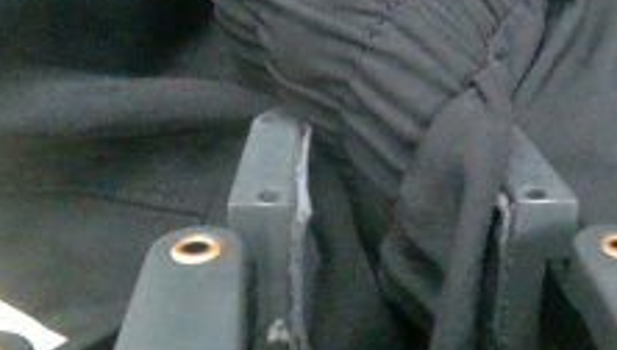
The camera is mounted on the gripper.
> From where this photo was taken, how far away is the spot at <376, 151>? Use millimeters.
92 mm
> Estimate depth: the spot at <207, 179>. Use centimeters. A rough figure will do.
11 cm
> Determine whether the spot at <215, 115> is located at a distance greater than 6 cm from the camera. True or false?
True
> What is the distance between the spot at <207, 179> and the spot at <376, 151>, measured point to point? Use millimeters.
35 mm
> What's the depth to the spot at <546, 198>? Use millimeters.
74 mm
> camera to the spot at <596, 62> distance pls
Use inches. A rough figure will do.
4 in
